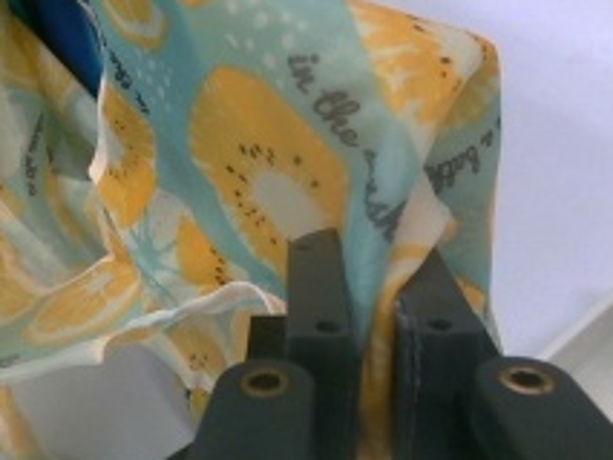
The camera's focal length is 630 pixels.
Input: Depth estimate for the surface at x=228, y=47, please. Roughly is fine.
Output: 11 cm
Input: Depth estimate for the surface at x=223, y=150, please. Roughly is fine.
Output: 13 cm
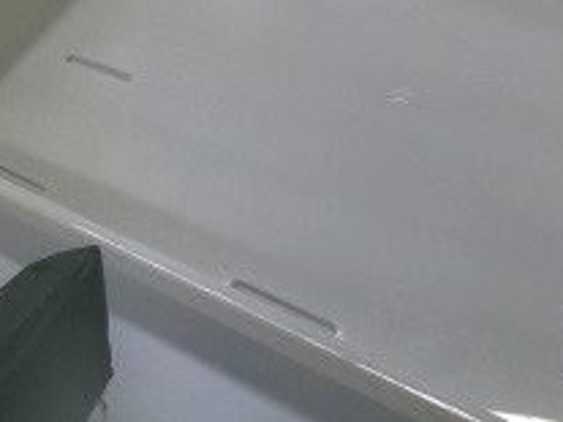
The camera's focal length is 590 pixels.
Input: Depth estimate for the surface at x=205, y=148, please. Roughly is fine.
Output: 21 cm
Input: Depth estimate for the surface at x=80, y=243, please. Roughly is fine.
Output: 20 cm
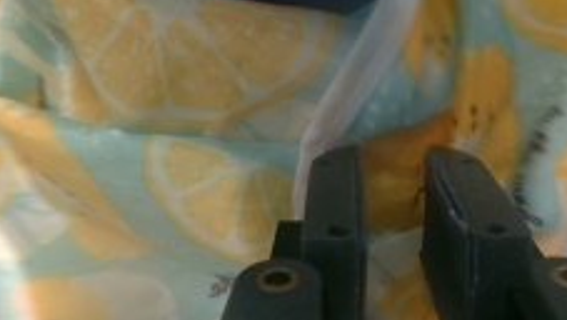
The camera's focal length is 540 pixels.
Input: Depth estimate for the surface at x=535, y=296, please. Roughly is fine.
Output: 6 cm
Input: Depth estimate for the surface at x=360, y=133, please. Roughly is fine.
Output: 12 cm
